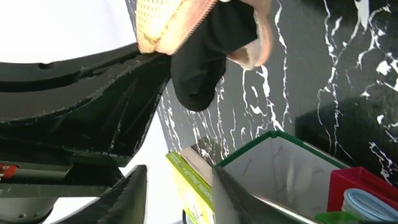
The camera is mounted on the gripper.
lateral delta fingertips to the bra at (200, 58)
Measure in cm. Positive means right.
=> 1.0
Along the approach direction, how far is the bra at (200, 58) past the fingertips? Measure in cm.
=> 2.6
